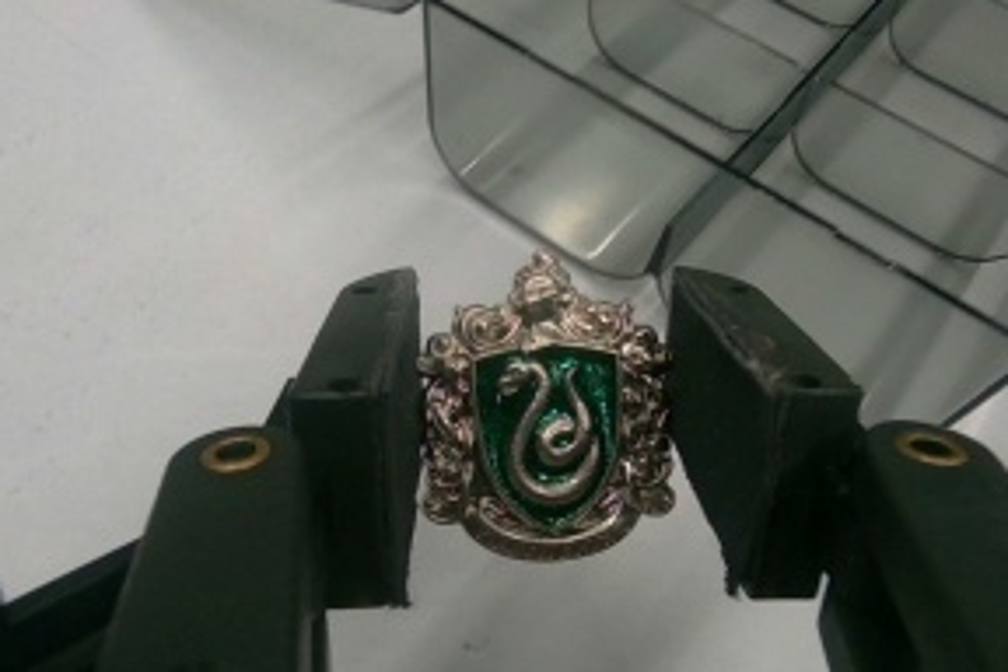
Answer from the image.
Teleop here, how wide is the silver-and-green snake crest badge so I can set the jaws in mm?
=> 30
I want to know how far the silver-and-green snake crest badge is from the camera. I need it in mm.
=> 93
